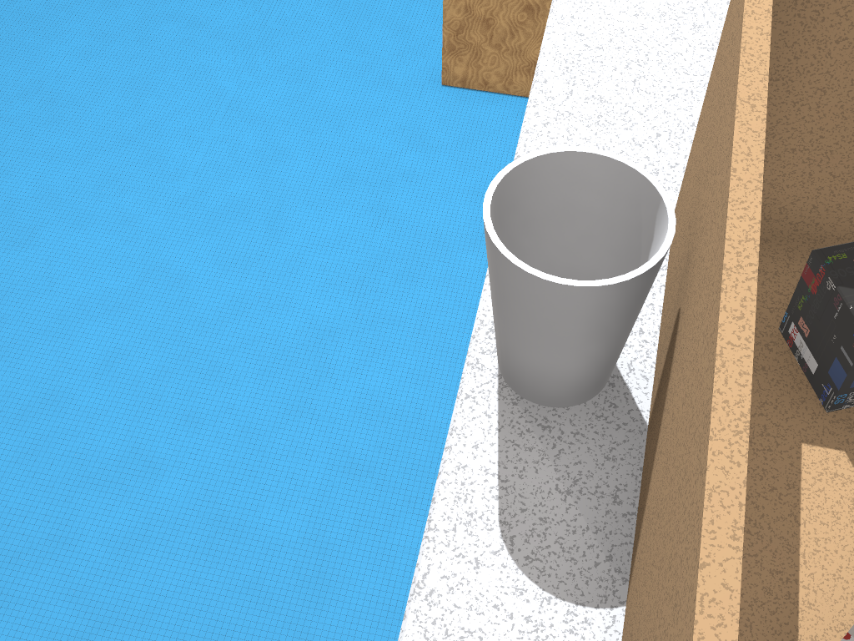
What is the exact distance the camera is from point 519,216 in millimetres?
473

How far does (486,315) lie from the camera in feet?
1.743

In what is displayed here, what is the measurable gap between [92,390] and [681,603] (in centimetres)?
144.3

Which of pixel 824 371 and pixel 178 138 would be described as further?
pixel 178 138

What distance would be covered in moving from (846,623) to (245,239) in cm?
146.8

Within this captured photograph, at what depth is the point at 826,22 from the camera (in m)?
0.457

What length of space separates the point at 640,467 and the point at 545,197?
12.7cm

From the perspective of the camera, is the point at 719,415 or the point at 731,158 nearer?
the point at 719,415

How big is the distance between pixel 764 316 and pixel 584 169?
0.133 meters

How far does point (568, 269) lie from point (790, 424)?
0.123 m

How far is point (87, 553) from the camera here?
1448mm

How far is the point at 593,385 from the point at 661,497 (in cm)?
11.3

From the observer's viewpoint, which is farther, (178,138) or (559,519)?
(178,138)

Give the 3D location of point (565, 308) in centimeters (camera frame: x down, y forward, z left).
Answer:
(-0.5, 42.6, -5.5)

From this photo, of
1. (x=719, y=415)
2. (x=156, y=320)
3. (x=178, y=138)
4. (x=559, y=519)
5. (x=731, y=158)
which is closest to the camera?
(x=719, y=415)

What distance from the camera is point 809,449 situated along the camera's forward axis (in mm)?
481

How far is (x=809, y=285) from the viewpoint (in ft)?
1.592

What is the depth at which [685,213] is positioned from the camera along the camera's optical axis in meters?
0.504

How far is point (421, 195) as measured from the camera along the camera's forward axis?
186.2 centimetres

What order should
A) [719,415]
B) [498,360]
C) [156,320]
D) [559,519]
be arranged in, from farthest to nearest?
[156,320]
[498,360]
[559,519]
[719,415]

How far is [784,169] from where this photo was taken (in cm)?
52.3

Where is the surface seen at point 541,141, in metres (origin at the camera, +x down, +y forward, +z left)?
(-0.101, 0.608, -0.065)

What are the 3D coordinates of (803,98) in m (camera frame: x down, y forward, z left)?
(-0.101, 0.489, -0.171)
